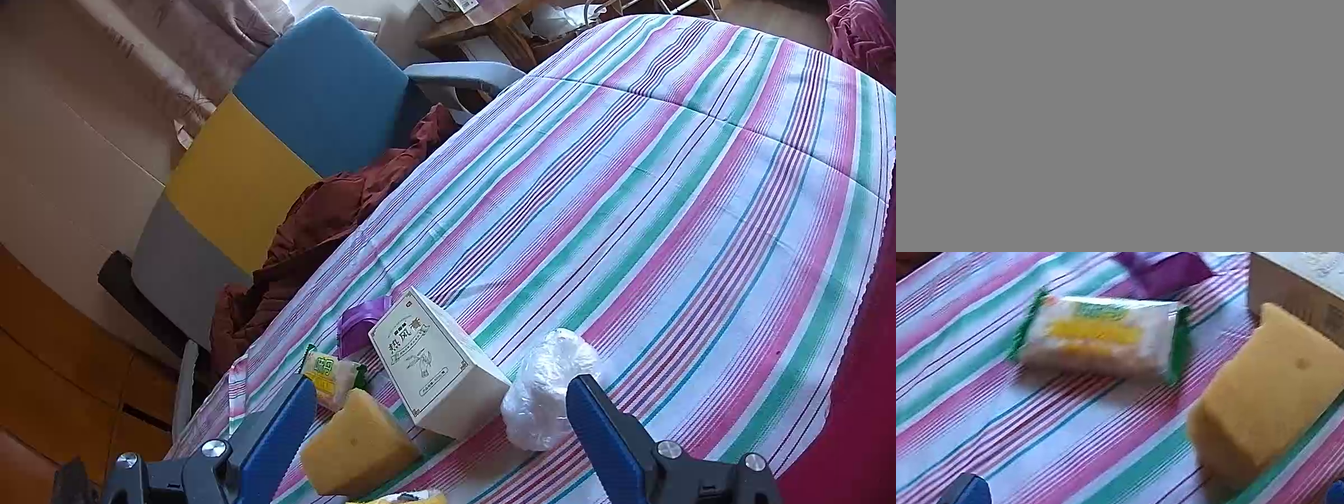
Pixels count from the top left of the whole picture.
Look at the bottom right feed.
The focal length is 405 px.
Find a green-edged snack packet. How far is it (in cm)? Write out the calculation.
Location: (1104, 338)
Edge pixels: (1027, 325), (1186, 345)
Apparent span = √((1186 − 1027)² + (345 − 325)²) = 160 px
True span ≈ 10.3 cm
Depth = focal length × true span ÷ apparent span = 405 × 10.3 ÷ 160 = 26.1 cm
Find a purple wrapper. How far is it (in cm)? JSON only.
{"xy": [1163, 266], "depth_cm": 26.0}
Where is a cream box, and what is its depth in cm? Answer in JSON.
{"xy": [1337, 289], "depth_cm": 20.1}
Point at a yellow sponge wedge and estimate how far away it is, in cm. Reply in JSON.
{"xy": [1269, 401], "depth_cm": 16.6}
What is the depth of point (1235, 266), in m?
0.29
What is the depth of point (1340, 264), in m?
0.21
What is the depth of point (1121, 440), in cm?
21.7
